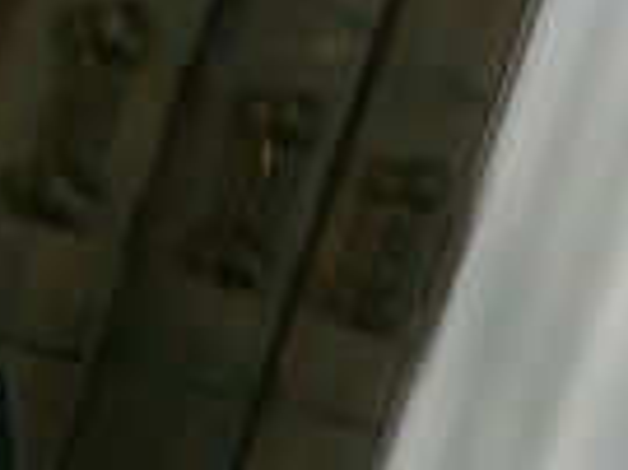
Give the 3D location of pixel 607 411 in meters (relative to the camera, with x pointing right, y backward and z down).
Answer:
(0.052, -0.174, 0.031)

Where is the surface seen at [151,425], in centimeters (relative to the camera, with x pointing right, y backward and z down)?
(-2.7, -17.4, 3.3)

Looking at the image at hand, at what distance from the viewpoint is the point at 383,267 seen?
7.84 inches

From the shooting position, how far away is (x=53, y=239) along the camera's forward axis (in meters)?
0.16

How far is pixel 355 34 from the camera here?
0.19 meters

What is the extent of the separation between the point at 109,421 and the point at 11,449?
3.20 inches

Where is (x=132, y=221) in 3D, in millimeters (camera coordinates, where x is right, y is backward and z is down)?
(-28, -167, -2)

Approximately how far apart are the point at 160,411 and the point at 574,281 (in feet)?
0.26

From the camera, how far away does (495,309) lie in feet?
0.66

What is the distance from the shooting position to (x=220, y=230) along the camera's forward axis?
177 millimetres

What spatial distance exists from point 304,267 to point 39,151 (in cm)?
5.3

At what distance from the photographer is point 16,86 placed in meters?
0.15

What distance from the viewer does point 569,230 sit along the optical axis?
0.19 m

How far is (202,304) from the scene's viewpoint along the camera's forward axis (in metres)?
0.18

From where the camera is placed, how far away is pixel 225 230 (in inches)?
6.98
